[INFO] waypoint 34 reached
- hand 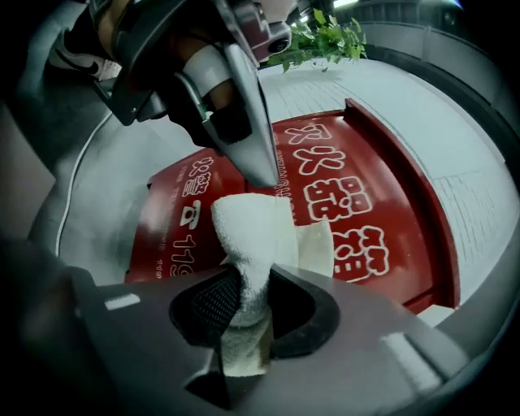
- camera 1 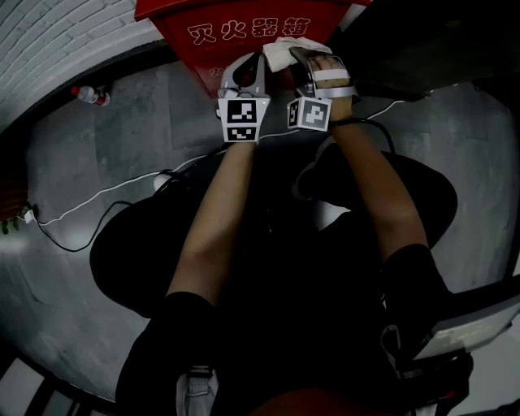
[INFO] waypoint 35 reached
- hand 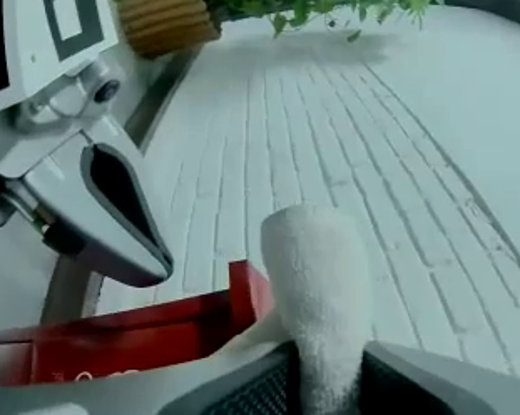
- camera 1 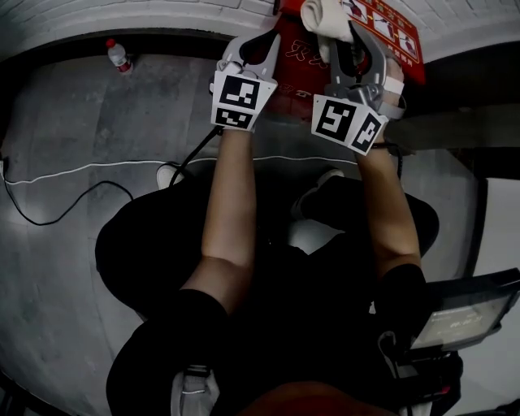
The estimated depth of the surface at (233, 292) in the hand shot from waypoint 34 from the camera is 8.1 centimeters.
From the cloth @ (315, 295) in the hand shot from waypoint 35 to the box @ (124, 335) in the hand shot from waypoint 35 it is 18.4 centimeters.
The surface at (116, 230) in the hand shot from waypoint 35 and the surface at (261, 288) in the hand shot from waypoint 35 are 10.7 centimeters apart.
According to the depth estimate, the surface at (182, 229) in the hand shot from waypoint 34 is 17.0 centimeters from the camera.
